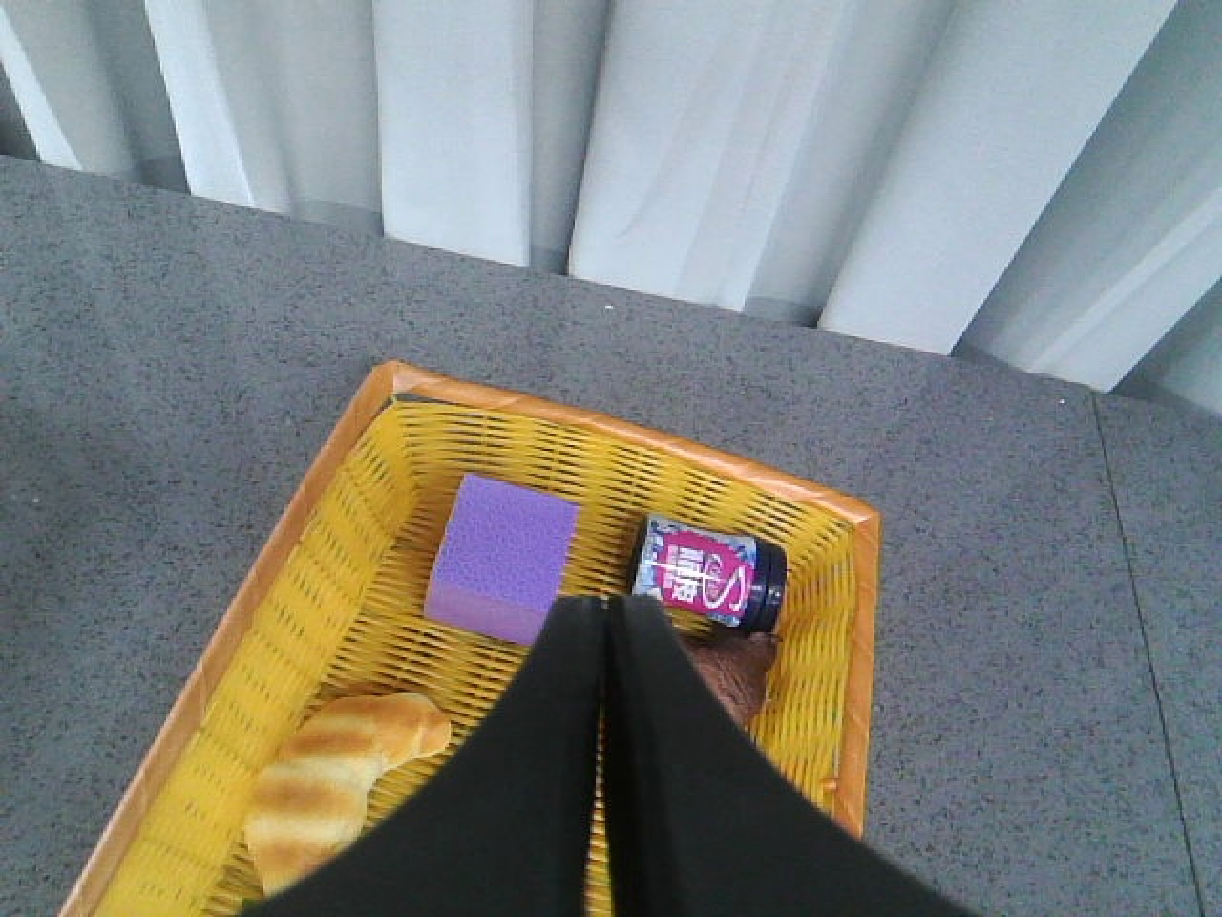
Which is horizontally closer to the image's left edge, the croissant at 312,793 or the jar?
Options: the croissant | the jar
the croissant

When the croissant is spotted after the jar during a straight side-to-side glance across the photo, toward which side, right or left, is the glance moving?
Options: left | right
left

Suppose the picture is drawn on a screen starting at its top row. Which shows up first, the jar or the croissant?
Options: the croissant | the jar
the jar

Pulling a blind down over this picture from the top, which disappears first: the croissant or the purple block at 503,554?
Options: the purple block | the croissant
the purple block

